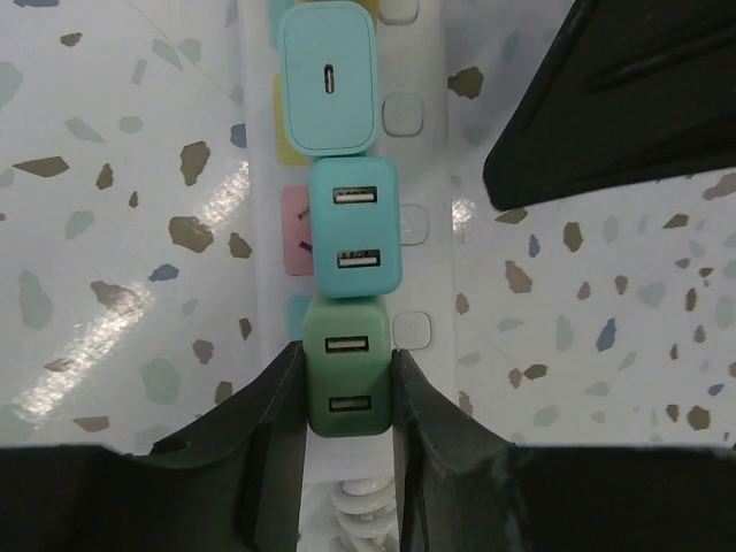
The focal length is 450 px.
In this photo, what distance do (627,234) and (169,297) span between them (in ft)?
0.780

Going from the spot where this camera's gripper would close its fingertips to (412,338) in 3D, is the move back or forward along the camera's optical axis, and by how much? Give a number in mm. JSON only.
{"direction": "forward", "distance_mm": 54}

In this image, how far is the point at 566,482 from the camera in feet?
0.104

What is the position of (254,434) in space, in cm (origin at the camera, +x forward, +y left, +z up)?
(7.9, 2.1, -2.7)

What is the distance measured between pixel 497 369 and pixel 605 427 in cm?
8.0

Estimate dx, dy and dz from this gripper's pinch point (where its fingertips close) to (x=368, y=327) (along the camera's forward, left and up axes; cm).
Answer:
(-2.0, -0.6, 1.1)

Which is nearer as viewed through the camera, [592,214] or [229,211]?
[229,211]

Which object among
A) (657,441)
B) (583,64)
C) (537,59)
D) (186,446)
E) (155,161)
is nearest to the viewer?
(186,446)

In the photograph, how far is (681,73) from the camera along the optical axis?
0.089 meters

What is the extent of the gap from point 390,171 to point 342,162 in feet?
0.046

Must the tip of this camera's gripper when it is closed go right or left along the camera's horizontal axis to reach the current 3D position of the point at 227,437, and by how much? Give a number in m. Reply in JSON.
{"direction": "left", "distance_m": 0.017}

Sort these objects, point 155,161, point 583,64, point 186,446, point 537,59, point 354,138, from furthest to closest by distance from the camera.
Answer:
point 537,59 → point 155,161 → point 354,138 → point 583,64 → point 186,446

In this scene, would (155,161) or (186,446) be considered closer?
(186,446)

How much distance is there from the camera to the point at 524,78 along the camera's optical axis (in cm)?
22.5

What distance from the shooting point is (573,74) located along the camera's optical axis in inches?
3.91

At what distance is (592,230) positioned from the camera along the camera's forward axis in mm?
242

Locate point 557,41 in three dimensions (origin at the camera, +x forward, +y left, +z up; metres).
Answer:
(0.097, -0.040, 0.052)

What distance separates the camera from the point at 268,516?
0.078 metres

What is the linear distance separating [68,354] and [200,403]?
57 mm

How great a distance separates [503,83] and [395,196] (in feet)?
0.435

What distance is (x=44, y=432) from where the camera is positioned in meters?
0.185

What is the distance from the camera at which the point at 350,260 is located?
0.422 ft

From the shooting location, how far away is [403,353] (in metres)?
0.132

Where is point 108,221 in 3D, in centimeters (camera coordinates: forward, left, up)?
(18.5, 11.1, 2.4)

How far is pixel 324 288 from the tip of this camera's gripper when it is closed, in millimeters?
30

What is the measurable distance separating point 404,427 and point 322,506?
162 mm

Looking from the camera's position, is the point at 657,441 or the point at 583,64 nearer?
the point at 583,64
